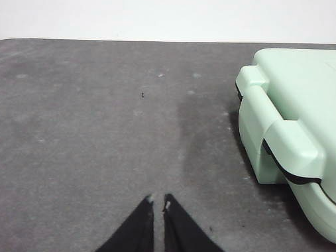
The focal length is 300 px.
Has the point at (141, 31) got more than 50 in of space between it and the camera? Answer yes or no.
no
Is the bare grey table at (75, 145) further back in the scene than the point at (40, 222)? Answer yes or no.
yes
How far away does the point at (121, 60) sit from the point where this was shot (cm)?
Roughly 58.9 cm.
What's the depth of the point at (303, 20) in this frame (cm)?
69.6 cm.
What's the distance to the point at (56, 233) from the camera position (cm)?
Around 24.5 cm.
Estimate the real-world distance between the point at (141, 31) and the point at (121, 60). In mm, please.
Close to 135 mm.
